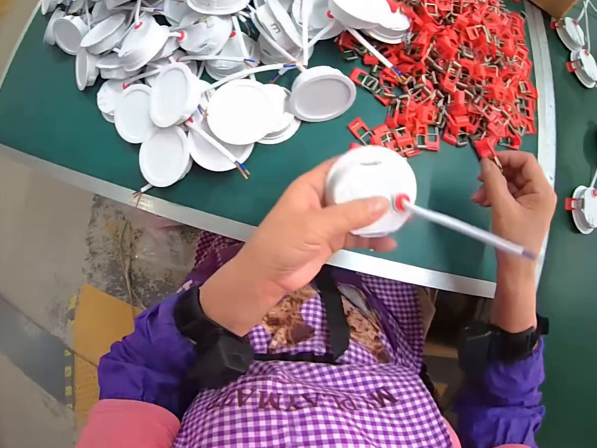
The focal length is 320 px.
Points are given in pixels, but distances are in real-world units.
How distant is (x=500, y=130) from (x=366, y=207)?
24.9 centimetres

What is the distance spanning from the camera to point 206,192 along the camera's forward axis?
1.140 ft

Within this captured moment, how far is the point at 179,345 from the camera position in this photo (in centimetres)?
24.8

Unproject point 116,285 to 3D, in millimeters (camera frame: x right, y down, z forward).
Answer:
(-737, 273, 1129)

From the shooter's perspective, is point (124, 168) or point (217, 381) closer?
point (217, 381)

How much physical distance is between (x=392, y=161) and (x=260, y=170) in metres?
0.170

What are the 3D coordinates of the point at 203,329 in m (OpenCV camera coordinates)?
(-0.079, 0.092, 0.253)

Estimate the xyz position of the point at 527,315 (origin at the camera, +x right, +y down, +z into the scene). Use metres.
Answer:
(0.227, 0.098, 0.244)

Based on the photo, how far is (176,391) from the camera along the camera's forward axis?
26.6 centimetres

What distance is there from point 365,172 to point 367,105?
16.8cm

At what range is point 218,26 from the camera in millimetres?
289

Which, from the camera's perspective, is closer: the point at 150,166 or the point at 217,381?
the point at 217,381

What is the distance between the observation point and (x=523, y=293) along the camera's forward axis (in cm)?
23.8

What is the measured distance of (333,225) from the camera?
0.213 m

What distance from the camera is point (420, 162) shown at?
34.5 centimetres

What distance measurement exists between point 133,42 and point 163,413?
15.06 inches

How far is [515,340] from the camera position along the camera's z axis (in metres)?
0.255

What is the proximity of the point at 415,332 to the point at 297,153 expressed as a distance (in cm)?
31.4

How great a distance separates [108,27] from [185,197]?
25.5cm

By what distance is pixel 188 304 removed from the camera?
25.4cm
